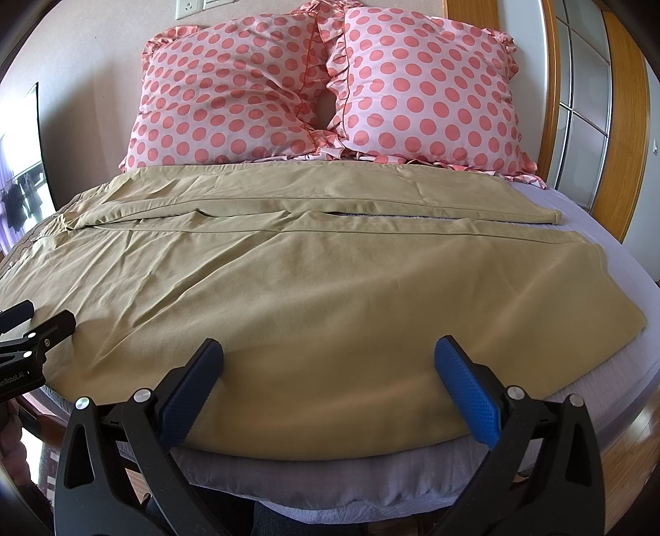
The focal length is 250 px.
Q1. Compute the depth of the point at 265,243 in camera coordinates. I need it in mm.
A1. 190 millimetres.

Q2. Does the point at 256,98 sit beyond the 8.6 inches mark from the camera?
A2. Yes.

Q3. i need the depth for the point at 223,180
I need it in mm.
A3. 320 millimetres.

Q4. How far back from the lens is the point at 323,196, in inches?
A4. 10.0 inches.

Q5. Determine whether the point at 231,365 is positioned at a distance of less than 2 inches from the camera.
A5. No.

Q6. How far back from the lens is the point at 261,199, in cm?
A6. 24.1 centimetres.

